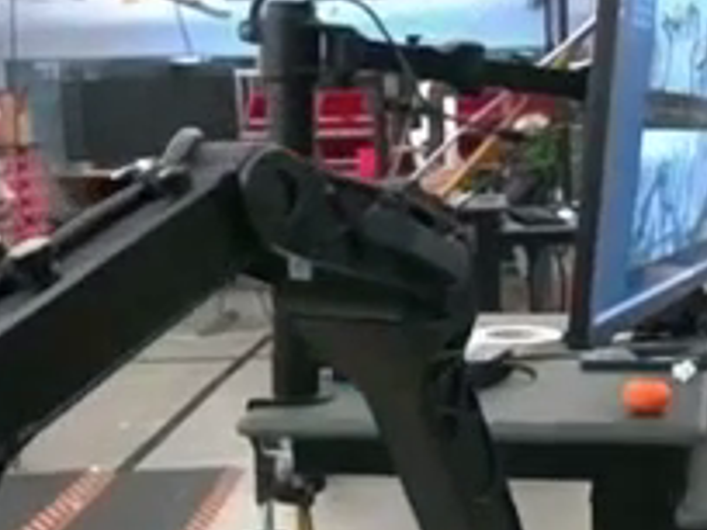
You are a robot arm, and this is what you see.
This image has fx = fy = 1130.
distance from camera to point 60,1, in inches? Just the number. 210.1
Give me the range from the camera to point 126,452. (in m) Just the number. 4.393
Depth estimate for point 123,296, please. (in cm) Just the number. 37.3
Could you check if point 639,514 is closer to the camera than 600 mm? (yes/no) No.
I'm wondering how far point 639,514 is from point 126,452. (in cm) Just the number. 358.3
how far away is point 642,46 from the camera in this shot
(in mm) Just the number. 960
